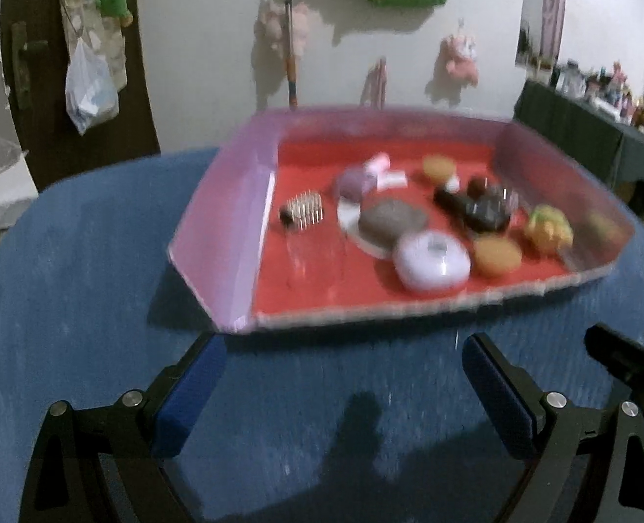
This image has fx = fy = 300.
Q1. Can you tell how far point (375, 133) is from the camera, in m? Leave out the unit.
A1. 0.304

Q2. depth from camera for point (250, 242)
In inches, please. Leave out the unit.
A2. 9.3

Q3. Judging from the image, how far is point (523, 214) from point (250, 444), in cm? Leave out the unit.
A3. 30.6

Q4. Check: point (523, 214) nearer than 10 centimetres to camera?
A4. no

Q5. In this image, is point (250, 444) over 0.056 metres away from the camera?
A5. yes

